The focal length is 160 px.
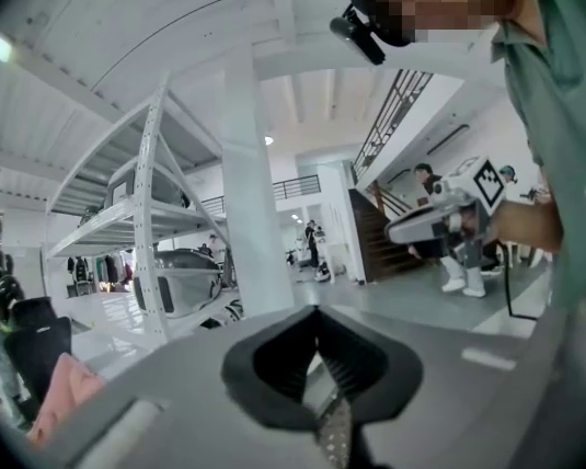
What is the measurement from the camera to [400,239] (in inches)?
7.90

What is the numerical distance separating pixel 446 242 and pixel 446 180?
96 mm

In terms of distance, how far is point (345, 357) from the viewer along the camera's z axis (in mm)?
76

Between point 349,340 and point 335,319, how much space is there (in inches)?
0.58

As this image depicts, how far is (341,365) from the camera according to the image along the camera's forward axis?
7.9 cm

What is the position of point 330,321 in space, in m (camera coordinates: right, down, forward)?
(0.021, 0.052, 0.091)

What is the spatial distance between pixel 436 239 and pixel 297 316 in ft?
0.782

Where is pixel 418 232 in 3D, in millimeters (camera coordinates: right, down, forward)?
(164, -1, 182)

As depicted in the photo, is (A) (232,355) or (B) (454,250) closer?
(A) (232,355)

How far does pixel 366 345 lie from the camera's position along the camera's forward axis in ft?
0.208

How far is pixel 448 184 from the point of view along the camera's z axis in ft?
0.588

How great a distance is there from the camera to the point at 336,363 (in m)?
0.083

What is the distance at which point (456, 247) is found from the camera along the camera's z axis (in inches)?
6.80

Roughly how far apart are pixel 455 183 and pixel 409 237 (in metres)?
0.114

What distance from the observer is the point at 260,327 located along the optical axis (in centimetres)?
8.3
